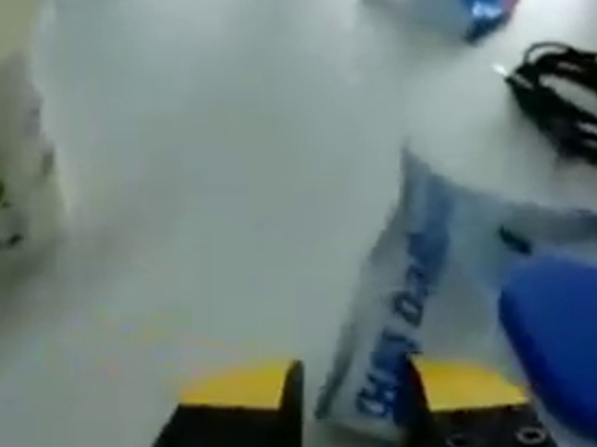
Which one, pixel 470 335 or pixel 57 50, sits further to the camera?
pixel 57 50

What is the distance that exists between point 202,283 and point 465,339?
0.281 feet

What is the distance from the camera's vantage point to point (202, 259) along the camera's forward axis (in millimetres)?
155

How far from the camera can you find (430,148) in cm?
20.5

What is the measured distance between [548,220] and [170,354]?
0.148m

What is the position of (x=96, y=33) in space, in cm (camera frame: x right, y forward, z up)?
(-12.6, 24.3, 11.0)

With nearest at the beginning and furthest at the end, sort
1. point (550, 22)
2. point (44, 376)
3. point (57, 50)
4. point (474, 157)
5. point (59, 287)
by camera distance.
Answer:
point (44, 376) < point (59, 287) < point (474, 157) < point (57, 50) < point (550, 22)

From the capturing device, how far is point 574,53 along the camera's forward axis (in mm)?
260

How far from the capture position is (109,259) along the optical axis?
0.150 m

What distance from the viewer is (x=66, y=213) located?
0.156 metres

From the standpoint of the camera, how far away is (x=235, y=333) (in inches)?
5.48

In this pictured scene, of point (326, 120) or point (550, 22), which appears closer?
point (326, 120)

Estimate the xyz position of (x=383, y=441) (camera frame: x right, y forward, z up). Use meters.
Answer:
(0.022, 0.120, -0.063)

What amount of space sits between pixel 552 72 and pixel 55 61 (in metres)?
0.319

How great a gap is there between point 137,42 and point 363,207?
166 mm

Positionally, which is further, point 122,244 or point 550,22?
point 550,22

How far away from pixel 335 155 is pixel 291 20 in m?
0.128

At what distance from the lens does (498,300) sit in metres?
0.144

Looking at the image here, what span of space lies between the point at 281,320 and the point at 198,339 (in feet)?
0.087

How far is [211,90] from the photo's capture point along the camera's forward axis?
0.216 metres

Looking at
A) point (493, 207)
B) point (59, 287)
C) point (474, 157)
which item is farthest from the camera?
point (474, 157)

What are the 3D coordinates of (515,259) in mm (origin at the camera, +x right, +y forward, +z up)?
(79, 156, -15)

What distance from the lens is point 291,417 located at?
0.312ft
